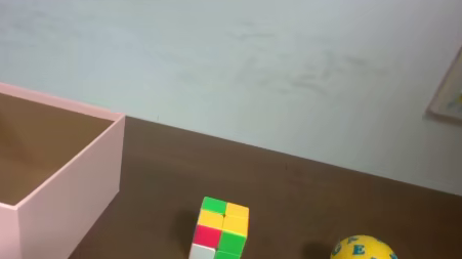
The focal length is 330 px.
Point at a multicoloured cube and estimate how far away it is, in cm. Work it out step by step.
Location: (221, 227)
Endpoints: (195, 228), (245, 241)
Apparent span = sqrt((245 - 195)^2 + (241 - 228)^2) = 52 px
Physical span ≈ 4.9 cm
Depth = focal length * physical span / apparent span = 330 * 4.9 / 52 = 31.1 cm
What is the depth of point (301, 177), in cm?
56.0
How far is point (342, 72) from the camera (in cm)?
55.1
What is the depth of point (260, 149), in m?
0.623
